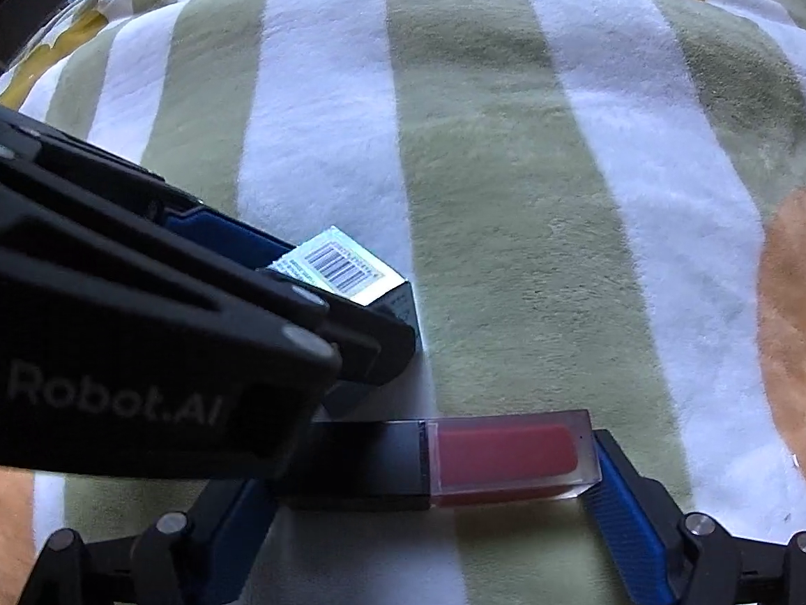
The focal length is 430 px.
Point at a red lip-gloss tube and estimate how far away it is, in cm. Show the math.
Location: (398, 465)
Edges: (433, 419), (437, 506)
Size in the image = sqrt((437 - 433)^2 + (506 - 419)^2) = 87 px
Actual size ≈ 2.1 cm
Distance from the camera = focal length * actual size / size in the image = 430 * 2.1 / 87 = 10.4 cm
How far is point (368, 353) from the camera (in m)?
0.097
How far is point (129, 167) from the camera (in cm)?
9.0
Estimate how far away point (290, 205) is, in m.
0.150
